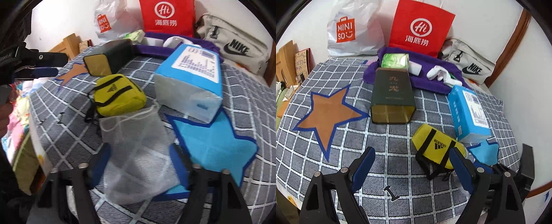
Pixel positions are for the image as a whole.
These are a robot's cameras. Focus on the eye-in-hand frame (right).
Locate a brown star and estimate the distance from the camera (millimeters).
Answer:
(326, 110), 184 millimeters

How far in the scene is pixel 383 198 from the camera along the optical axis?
13.5 cm

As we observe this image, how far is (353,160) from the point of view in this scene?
0.156 meters

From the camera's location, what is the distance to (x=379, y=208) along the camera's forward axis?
122 millimetres

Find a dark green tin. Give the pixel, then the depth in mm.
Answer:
(393, 93), 182 mm

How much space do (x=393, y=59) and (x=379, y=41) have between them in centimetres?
17.6

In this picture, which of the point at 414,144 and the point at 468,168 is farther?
the point at 414,144

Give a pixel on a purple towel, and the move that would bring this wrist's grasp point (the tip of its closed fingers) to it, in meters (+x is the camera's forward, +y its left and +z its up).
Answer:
[431,83], offset (0.152, -0.054, 0.138)

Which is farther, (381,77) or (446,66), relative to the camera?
(446,66)

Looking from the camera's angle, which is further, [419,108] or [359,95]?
[419,108]

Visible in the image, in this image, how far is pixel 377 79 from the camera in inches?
7.68

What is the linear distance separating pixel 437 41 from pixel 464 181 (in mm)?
479

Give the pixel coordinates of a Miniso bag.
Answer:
(351,31)

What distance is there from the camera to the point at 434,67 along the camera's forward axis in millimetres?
312

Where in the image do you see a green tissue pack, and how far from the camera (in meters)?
(395, 60), 0.264 meters

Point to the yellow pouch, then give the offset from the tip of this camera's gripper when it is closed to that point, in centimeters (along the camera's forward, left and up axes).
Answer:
[434, 146], offset (6.4, -4.3, -1.7)

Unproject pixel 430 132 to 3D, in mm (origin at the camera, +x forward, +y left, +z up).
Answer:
(207, -36, -25)

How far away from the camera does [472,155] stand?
23.0 cm

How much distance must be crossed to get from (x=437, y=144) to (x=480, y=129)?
0.114m

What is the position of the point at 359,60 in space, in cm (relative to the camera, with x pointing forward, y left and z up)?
(31.5, 19.8, 22.2)

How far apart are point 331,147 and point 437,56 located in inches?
21.85

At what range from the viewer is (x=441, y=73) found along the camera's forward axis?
0.330 meters

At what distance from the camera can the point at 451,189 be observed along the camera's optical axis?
173 millimetres
